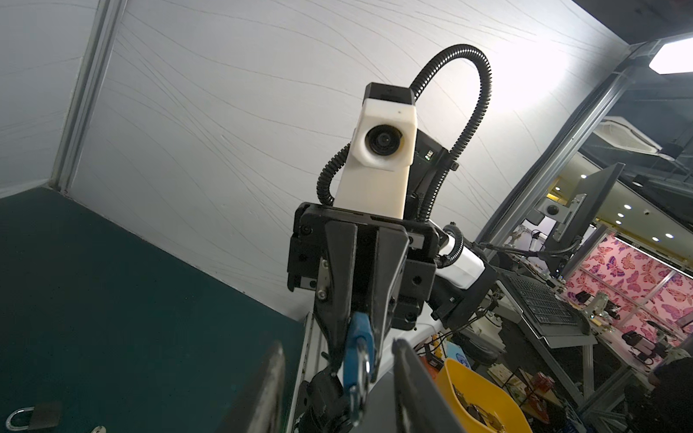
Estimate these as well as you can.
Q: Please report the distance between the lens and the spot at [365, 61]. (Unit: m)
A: 0.64
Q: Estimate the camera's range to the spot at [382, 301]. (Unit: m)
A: 0.15
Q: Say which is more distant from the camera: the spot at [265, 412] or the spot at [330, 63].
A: spot at [330, 63]
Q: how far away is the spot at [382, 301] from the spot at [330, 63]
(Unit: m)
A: 0.61
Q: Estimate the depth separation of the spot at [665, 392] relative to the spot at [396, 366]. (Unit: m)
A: 1.98
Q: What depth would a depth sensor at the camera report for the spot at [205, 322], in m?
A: 0.64
